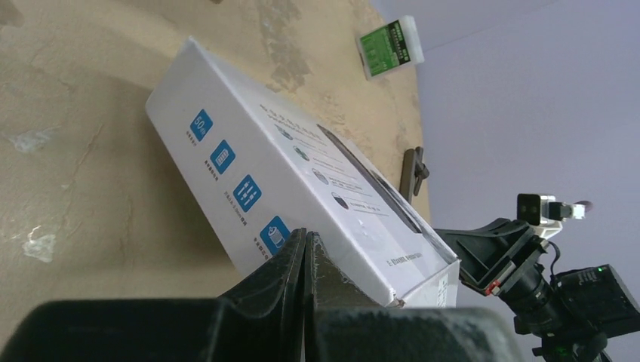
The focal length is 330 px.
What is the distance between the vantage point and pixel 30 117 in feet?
0.686

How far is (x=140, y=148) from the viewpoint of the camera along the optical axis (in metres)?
0.264

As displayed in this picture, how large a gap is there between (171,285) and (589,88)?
873mm

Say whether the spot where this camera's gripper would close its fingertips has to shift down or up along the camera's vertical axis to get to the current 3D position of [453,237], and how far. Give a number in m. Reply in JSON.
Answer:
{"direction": "down", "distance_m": 0.040}

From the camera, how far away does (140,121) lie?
0.873 ft

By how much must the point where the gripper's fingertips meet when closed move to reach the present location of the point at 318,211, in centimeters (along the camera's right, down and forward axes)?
(0.5, -1.1, 0.5)

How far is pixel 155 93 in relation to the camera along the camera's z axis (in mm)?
222

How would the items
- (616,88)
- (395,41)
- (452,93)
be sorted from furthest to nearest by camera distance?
1. (452,93)
2. (616,88)
3. (395,41)

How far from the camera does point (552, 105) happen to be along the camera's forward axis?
0.734m

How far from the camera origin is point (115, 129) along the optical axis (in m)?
0.250

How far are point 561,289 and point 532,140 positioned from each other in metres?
0.482

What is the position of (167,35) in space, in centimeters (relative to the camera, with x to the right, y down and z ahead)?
(-14.6, -13.8, 29.8)

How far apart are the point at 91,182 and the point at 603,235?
0.847 meters

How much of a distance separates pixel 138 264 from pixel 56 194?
0.075m

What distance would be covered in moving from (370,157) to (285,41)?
0.257 m

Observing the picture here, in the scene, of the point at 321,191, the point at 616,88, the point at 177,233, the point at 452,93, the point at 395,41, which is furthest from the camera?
the point at 452,93

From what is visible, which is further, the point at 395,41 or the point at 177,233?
the point at 395,41

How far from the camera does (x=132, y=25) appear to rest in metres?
0.272

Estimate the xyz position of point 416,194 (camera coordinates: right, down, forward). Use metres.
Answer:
(0.212, 0.024, 0.754)

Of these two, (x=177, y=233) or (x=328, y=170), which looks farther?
(x=177, y=233)

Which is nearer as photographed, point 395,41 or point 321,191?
point 321,191

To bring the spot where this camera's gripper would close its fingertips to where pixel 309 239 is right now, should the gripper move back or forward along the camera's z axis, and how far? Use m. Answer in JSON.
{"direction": "back", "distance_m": 0.020}

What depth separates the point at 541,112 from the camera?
0.744 meters

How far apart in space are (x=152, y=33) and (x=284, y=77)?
17.5 centimetres

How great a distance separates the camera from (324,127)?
33.9 centimetres

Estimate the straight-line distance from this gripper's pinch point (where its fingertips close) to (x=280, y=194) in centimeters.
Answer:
2.9

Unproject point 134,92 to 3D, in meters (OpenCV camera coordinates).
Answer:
(-0.158, -0.076, 0.266)
